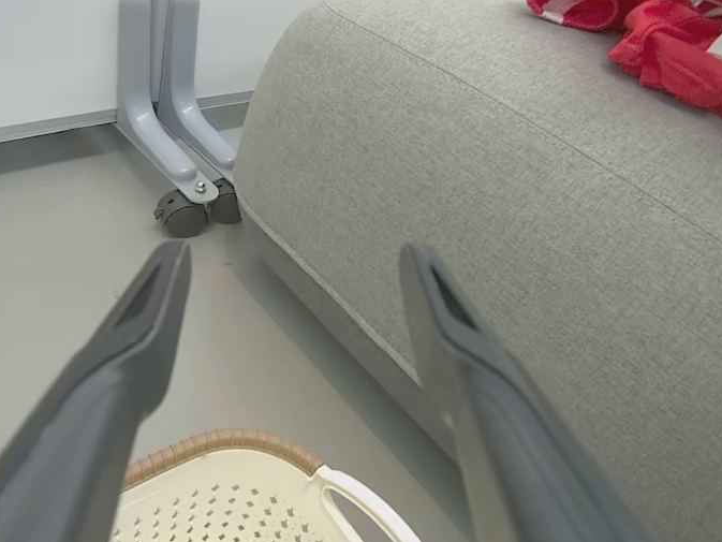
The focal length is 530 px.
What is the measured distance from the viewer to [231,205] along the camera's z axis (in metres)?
0.631

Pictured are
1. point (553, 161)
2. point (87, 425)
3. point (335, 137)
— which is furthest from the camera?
point (335, 137)

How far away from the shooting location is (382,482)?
1.622ft

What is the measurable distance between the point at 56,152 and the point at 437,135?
54.8 centimetres

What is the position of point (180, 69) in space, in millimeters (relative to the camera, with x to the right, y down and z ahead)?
(-236, -269, 656)

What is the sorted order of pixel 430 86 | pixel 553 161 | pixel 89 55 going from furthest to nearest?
pixel 89 55 → pixel 430 86 → pixel 553 161

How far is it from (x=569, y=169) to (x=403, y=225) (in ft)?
0.380

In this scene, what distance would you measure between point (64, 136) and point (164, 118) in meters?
0.150

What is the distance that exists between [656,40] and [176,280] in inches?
15.19

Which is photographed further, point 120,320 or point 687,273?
point 687,273

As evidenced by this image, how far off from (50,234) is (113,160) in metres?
0.168

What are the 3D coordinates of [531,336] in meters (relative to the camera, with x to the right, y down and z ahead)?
(0.108, 0.041, 0.360)

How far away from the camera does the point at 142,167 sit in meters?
0.685

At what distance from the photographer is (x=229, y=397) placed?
497mm

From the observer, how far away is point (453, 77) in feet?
1.237

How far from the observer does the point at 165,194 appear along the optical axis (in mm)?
606

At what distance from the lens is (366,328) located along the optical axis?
0.462 metres

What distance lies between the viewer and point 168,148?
62.0 centimetres

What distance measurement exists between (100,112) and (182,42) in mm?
141

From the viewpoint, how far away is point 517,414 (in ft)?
0.236

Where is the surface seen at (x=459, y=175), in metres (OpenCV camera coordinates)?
(0.066, -0.065, 0.366)

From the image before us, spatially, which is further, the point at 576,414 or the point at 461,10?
the point at 461,10

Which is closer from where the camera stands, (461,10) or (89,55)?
(461,10)
